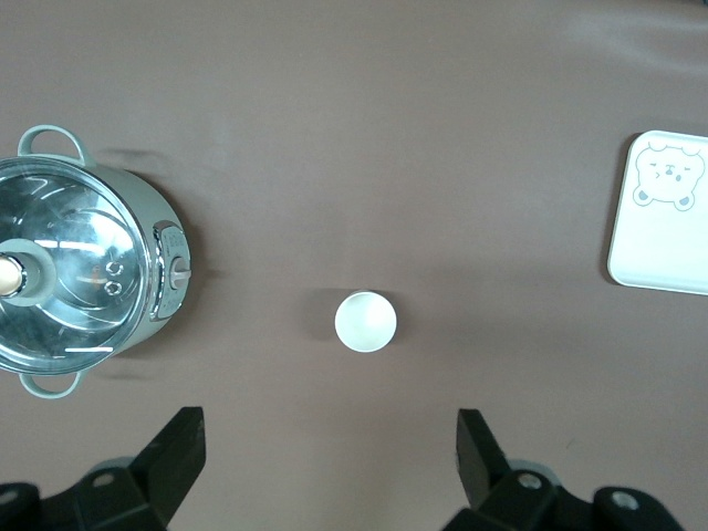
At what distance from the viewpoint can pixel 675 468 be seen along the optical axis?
0.669 metres

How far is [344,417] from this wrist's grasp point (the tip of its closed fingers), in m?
0.502

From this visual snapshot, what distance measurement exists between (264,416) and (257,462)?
0.247ft

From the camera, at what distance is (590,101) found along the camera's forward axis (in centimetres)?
59.7

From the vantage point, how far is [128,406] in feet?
2.056

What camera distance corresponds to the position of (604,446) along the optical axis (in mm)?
661

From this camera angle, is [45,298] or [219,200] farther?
[219,200]

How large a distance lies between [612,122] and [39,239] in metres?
0.781

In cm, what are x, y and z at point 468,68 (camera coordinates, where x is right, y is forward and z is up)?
(15.3, 58.6, 27.8)

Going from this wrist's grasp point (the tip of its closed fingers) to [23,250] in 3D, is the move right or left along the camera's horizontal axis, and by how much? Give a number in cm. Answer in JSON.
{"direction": "left", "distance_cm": 32.3}

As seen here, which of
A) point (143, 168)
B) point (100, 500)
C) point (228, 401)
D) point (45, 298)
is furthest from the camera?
point (228, 401)

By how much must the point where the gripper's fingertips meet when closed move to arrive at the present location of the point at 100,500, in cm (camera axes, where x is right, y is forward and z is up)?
(-4.8, -6.8, 1.0)

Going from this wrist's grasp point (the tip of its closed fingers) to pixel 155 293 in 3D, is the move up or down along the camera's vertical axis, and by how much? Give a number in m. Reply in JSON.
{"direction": "up", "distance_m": 0.035}

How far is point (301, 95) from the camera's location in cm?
58.3

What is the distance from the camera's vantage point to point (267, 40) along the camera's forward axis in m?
0.572

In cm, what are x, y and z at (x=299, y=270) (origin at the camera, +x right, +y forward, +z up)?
(-8.3, 61.2, 0.0)

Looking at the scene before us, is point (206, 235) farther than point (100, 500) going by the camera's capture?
Yes

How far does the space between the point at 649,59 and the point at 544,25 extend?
15.7cm

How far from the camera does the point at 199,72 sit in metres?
0.574

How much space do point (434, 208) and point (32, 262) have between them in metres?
0.477

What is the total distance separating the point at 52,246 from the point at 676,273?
859mm

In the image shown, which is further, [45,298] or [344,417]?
[344,417]

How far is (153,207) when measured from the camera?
51.8 cm

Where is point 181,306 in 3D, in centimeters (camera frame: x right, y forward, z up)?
(-25.1, 61.2, -5.2)

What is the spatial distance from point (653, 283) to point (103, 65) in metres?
0.828

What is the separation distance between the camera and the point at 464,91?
590mm

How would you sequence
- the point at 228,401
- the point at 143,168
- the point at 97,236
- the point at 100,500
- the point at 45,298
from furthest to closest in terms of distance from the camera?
the point at 228,401
the point at 143,168
the point at 97,236
the point at 45,298
the point at 100,500
